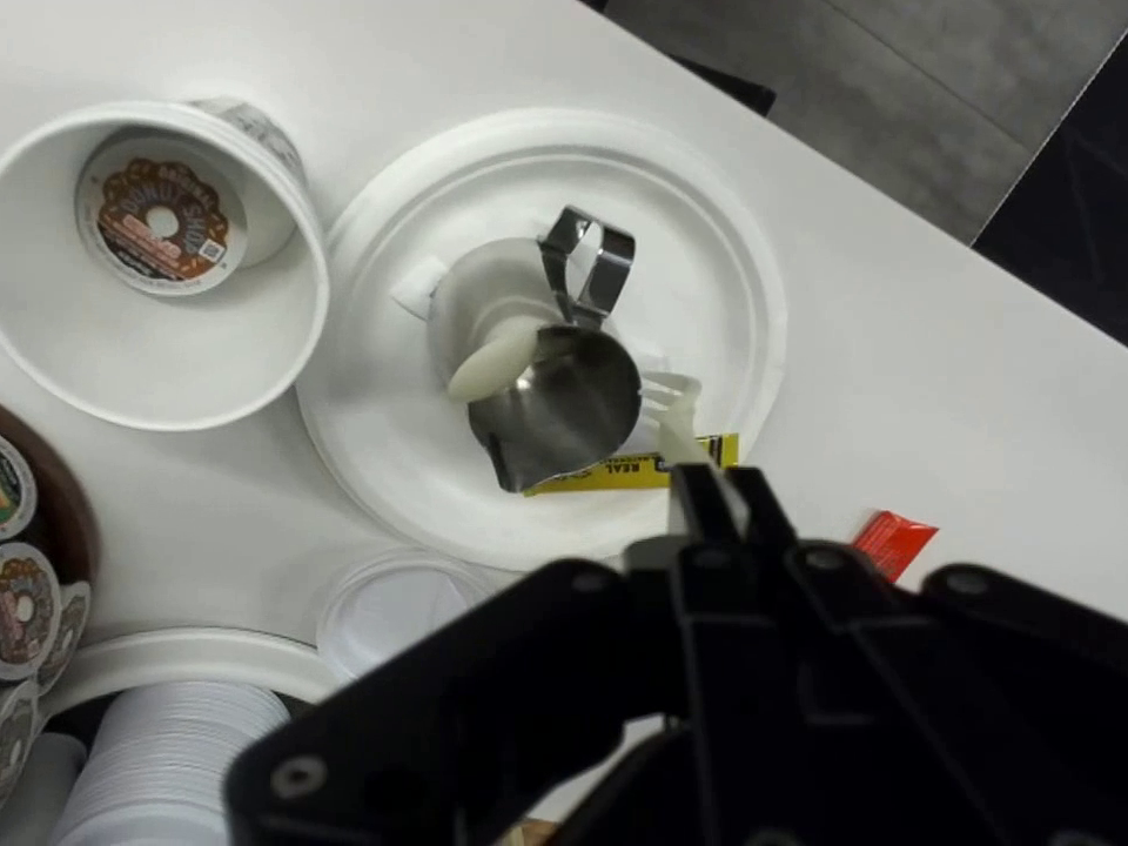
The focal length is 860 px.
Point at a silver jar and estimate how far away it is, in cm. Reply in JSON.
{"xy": [564, 407], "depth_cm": 31.7}
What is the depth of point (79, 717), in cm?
43.0
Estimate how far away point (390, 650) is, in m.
0.46
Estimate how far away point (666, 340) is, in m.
0.41
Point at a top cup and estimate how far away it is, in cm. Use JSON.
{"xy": [93, 342], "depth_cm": 26.0}
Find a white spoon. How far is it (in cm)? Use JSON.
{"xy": [492, 366], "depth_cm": 27.0}
